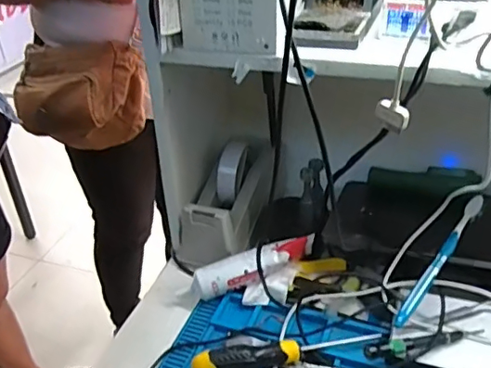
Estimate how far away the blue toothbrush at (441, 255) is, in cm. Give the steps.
Edges: (481, 196), (396, 327)
Actual size across the line of sight: about 16.4 cm
Apparent size = sqrt((481 - 396)^2 + (327 - 196)^2) = 156 px
Focal length: about 540 px
Distance = focal length * actual size / apparent size = 540 * 16.4 / 156 = 56.8 cm
